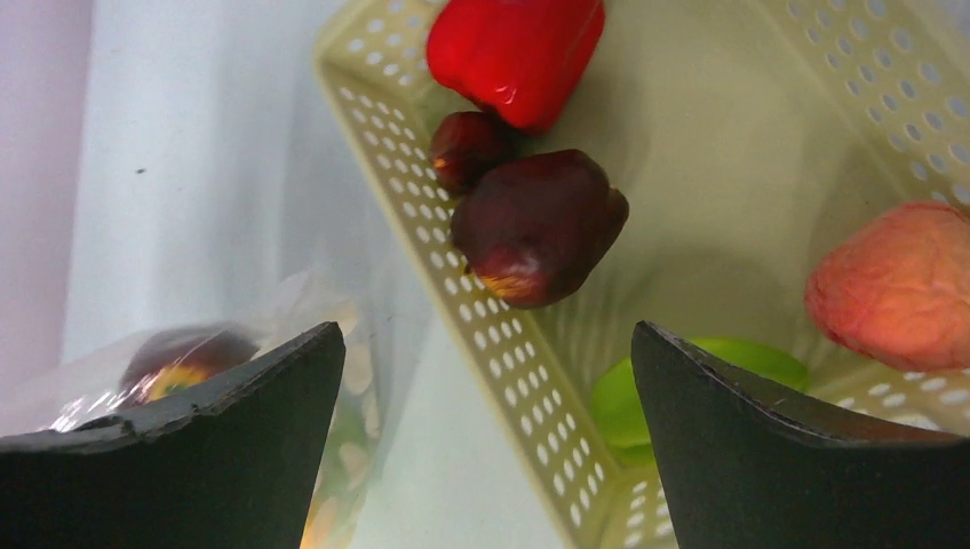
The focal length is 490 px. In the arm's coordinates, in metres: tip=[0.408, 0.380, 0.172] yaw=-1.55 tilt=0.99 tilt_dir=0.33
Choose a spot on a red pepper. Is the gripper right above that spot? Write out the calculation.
Red pepper: at (510, 46)
Spot straight below the gripper: (594, 314)
Gap right in the picture ≈ -0.020 m
Gap up in the picture ≈ 0.126 m
Picture right, in the arm's axes = (cos(yaw), sin(yaw)) = (cos(-1.55), sin(-1.55)) = (0.021, -1.000)
Picture up, in the arm's axes = (-sin(yaw), cos(yaw)) = (1.000, 0.021)
Move = gap right × picture right + gap up × picture up = -0.020 × (0.021, -1.000) + 0.126 × (1.000, 0.021) = (0.126, 0.023) m
Goal = tip + move = (0.408, 0.380) + (0.126, 0.023) = (0.534, 0.403) m
Distance to move = √(0.126² + 0.023²) = 0.128 m
Lined up (within 0.02 m)? 0.128 ≥ 0.02, so no
